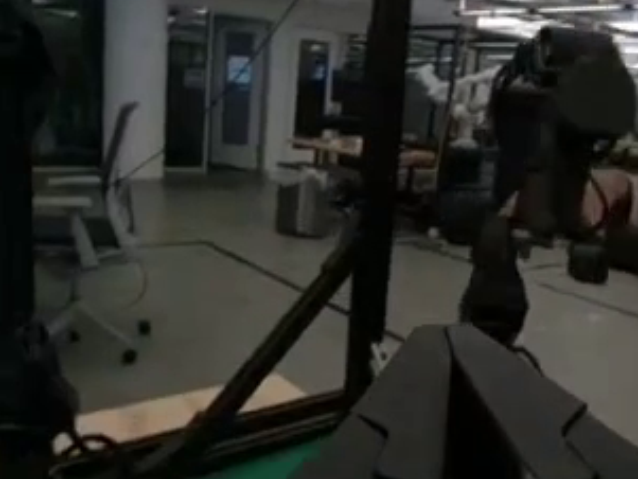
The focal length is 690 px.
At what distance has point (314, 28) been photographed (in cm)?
562.1

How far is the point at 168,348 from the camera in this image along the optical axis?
10.973 feet

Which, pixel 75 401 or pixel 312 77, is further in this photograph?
pixel 312 77

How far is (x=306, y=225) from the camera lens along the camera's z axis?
18.990 feet

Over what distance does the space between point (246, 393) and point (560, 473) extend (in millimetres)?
677

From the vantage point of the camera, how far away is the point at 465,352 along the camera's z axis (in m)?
0.09

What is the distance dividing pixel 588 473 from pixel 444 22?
5.52m

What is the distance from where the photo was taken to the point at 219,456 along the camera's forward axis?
0.71 metres

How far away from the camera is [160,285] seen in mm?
4318

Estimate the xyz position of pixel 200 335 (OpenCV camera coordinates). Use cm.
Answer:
(-59.0, 48.7, 352.5)

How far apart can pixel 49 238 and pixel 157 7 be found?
3.01m

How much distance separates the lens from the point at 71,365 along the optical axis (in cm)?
310.5

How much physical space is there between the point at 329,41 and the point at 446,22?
3.212ft

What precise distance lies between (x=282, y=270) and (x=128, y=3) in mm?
2475

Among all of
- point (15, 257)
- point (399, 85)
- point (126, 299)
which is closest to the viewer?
point (15, 257)

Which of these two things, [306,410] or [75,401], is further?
[306,410]

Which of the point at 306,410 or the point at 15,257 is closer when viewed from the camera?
the point at 15,257

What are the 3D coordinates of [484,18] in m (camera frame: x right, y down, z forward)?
(1.274, -1.700, 5.174)

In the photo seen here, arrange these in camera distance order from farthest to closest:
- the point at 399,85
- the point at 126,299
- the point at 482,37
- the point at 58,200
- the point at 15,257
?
the point at 482,37
the point at 126,299
the point at 58,200
the point at 399,85
the point at 15,257

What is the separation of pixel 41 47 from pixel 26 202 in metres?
0.12

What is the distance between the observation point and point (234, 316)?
384.7cm

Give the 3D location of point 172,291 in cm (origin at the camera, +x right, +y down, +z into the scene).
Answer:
(-87.4, 31.4, 424.0)

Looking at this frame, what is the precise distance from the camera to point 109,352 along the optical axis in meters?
3.24
